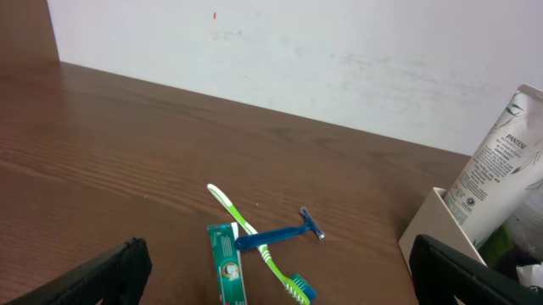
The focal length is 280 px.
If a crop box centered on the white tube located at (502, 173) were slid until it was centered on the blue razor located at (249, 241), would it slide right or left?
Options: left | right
left
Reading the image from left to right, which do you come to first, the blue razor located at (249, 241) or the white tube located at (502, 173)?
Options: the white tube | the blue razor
the blue razor
